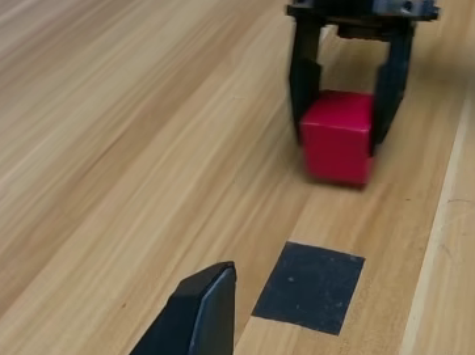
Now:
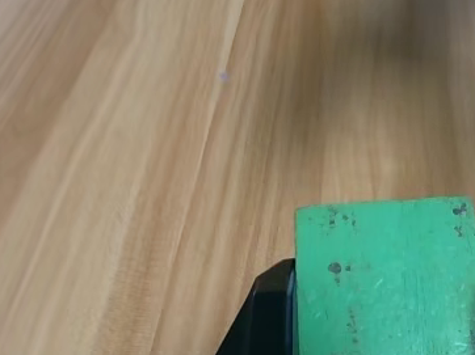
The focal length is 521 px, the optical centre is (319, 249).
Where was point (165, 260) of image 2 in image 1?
[218, 190]
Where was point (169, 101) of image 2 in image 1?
[247, 107]
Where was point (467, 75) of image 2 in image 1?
[449, 110]
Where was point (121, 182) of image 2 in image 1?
[205, 147]
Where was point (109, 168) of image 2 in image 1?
[200, 139]
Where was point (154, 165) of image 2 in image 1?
[226, 141]
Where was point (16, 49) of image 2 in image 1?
[165, 70]
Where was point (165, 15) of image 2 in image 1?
[260, 57]
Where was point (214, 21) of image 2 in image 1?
hidden
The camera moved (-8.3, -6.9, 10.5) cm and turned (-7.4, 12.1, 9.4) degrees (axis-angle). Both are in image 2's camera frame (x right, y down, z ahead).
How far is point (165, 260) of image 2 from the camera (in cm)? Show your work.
Match in image 1: (218, 190)
Lens distortion: small
Corrected for the turn = (218, 190) rotated by (7.4, -12.1, -9.4) degrees = (78, 143)
Shift in y = 143 - 260 = -117 px
Pixels from centre = 143 - 249 = -106 px
Depth = (focal length · move down - pixels from centre · move ahead) / shift = (521 · (-6.9) - (-106) · 10.5) / (-117) = (-3594.9 - (-1113)) / (-117) = -2481.9 / (-117) = 21.2 cm
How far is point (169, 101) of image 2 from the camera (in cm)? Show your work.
Match in image 1: (247, 107)
Lens distortion: small
Corrected for the turn = (247, 107) rotated by (7.4, -12.1, -9.4) degrees = (93, 46)
Shift in x = 93 - 169 = -76 px
Pixels from centre = 93 - 319 = -226 px
Depth = (focal length · move right - pixels from centre · move ahead) / shift = (521 · (-8.3) - (-226) · 10.5) / (-76) = (-4324.3 - (-2373)) / (-76) = -1951.3 / (-76) = 25.7 cm
